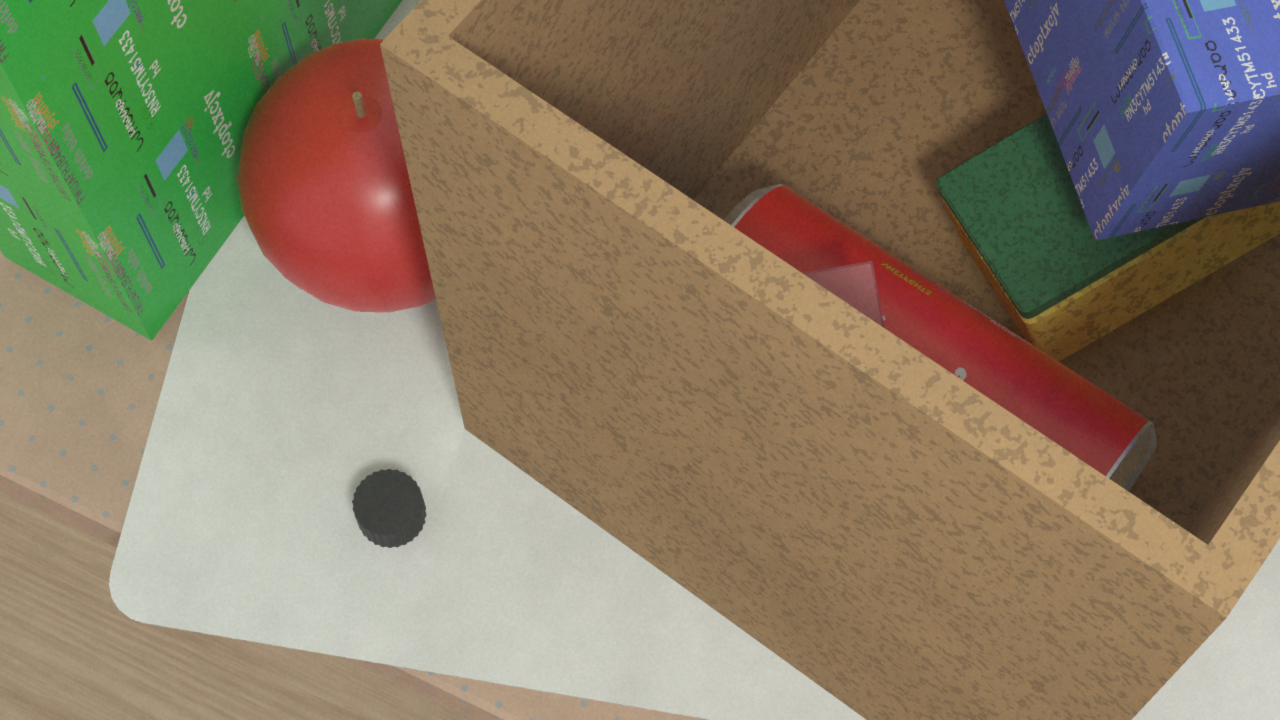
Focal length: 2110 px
Estimate how far the cap at pixel x=389, y=508 lies from pixel x=1157, y=27 in the physical scene.
(1) 38.1 cm (2) 25.4 cm
Answer: 2
depth of the cap at pixel x=389, y=508
(1) 30.3 cm (2) 61.0 cm
Answer: 2
Distance between pixel x=743, y=223 and pixel x=1207, y=393 please
(1) 3.4 cm (2) 15.4 cm (3) 7.2 cm
Answer: 2
Which object has the greater depth, pixel x=1202, y=391 or pixel x=745, y=262?
(1) pixel x=1202, y=391 (2) pixel x=745, y=262
Answer: 1
Quick one: depth of pixel x=718, y=598?
(1) 27.8 cm (2) 59.8 cm
Answer: 2
What is the true 3D distance from pixel x=745, y=262 to pixel x=1202, y=391?
(1) 7.3 cm (2) 17.4 cm (3) 11.2 cm (4) 27.0 cm
Answer: 4
How far does the camera sit from pixel x=7, y=162?
(1) 56.0 cm (2) 88.7 cm (3) 35.4 cm (4) 140.3 cm
Answer: 1
Pixel x=743, y=223 is how far from the camera?
(1) 15.0 cm (2) 118.7 cm (3) 29.9 cm (4) 59.6 cm
Answer: 4
